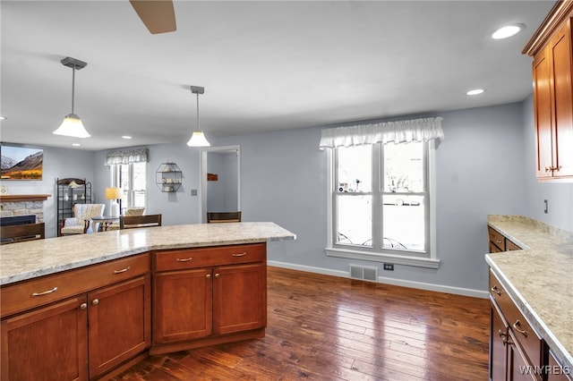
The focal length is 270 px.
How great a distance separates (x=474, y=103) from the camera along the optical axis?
3.15 m

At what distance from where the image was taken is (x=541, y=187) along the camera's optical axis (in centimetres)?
271

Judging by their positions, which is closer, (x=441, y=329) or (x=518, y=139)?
(x=441, y=329)

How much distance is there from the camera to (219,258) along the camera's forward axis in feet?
7.30

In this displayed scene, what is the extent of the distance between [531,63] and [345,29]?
1.60m

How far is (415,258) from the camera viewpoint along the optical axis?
367cm

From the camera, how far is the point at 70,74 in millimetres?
2330

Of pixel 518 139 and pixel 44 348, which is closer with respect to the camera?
pixel 44 348

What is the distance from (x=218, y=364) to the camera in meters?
2.08

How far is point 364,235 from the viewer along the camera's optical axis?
13.5 ft

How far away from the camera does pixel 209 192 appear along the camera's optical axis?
6.92 meters

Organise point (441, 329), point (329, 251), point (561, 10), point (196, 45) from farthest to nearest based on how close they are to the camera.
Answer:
point (329, 251) > point (441, 329) > point (196, 45) > point (561, 10)

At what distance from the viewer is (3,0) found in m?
1.41

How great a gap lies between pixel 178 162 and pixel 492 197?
5.40 m

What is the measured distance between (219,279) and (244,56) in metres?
1.75

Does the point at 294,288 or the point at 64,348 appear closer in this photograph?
the point at 64,348

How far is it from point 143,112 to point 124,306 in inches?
99.8

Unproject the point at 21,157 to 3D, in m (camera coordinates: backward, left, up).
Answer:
(-5.94, 5.75, 0.71)

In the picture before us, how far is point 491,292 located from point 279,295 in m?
2.33

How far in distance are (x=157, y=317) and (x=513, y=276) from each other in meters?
2.29

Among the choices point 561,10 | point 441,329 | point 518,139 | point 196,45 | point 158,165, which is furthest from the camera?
point 158,165

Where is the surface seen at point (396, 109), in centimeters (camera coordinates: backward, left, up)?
(-340, -136, 101)

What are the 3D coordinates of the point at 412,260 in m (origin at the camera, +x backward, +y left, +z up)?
(-3.67, -1.69, -0.94)
